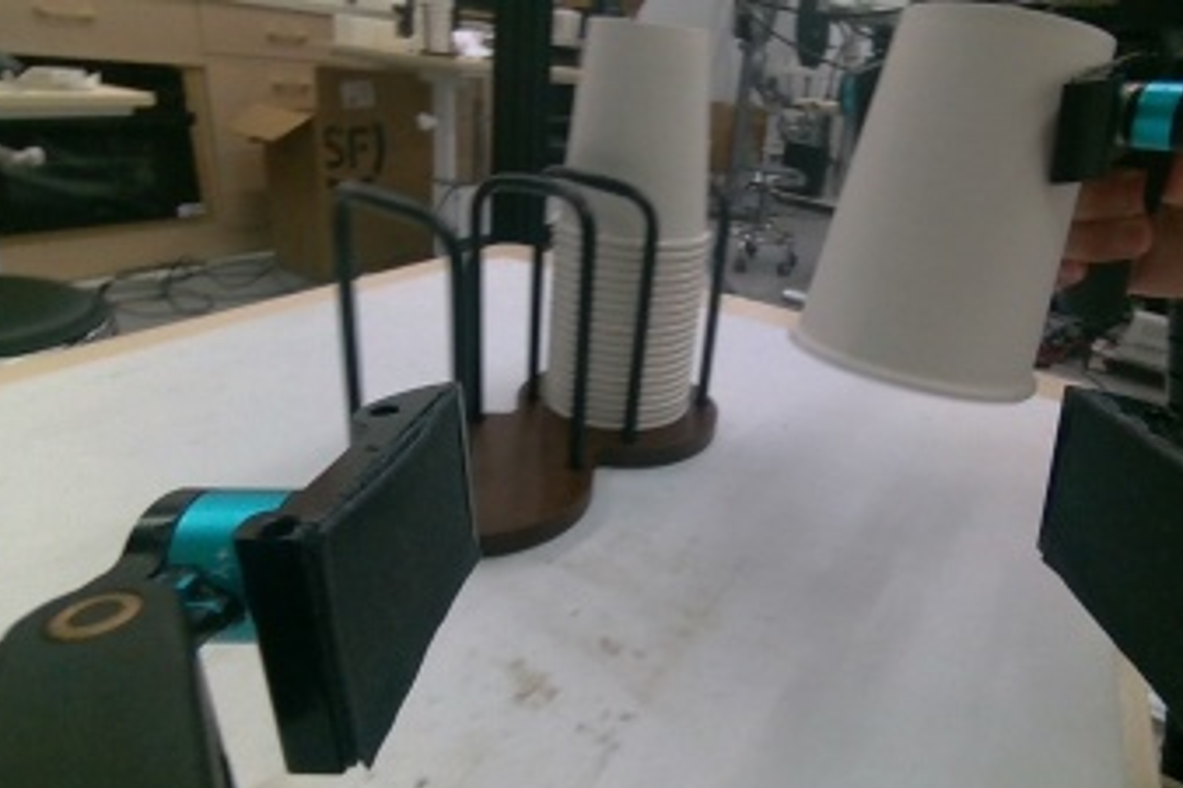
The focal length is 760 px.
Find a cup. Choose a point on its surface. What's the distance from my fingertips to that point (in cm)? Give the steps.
Where the fingertips would meet: pixel (754, 471), depth ≈ 11.4 cm
Cup: pixel (950, 201), depth ≈ 18.5 cm
Ahead = object depth - fingertip depth = 18.5 - 11.4 = 7.1 cm
Right of the fingertips ≈ 5.4 cm
Down from the fingertips ≈ -6.1 cm
Distance = √(ahead² + right² + down²) = √(7.1² + 5.4² + (-6.1)²) = 10.8 cm
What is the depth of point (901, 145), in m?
0.189
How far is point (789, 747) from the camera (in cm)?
22.9
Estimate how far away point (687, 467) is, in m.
0.378
